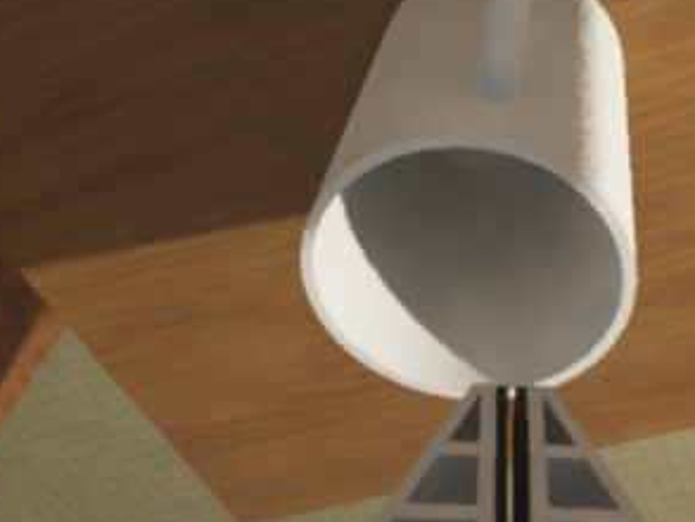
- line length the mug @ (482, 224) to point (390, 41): 2.8 inches
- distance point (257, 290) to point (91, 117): 3.7 inches
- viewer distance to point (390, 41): 11.1 inches
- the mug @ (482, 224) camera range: 12.4 inches
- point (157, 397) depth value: 18.0 inches
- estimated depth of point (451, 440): 5.7 inches
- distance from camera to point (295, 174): 14.3 inches
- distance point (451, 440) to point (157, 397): 13.0 inches
